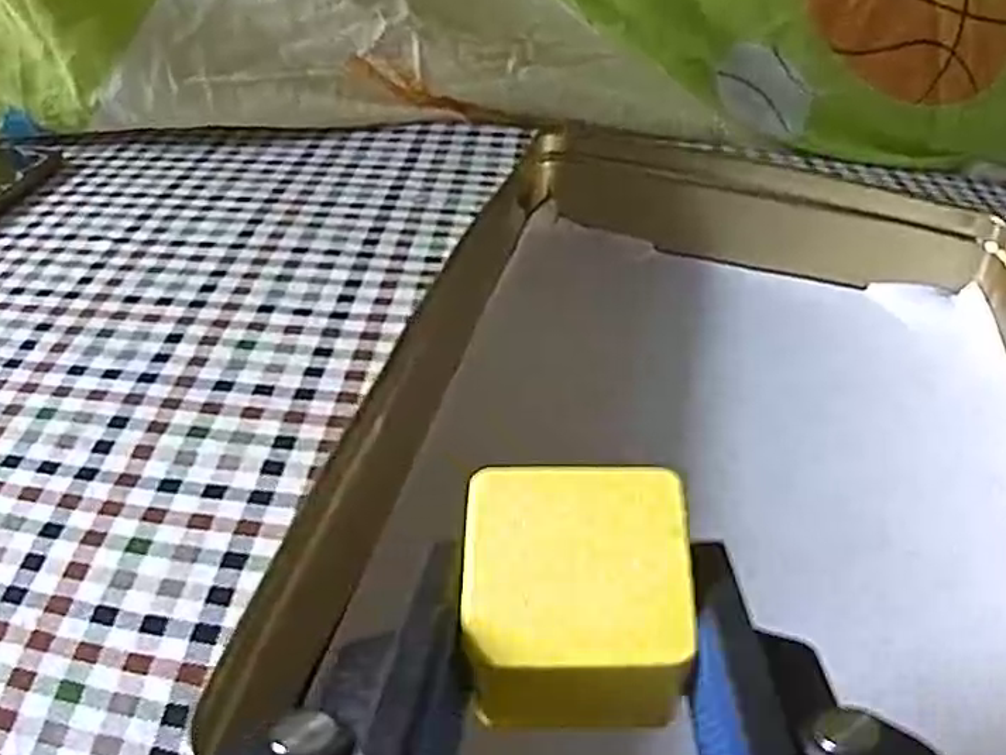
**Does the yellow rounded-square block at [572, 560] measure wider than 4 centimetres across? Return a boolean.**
False

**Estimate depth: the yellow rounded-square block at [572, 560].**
Roughly 10.5 centimetres from the viewpoint.

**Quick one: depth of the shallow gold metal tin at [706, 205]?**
Looks like 34.3 centimetres.

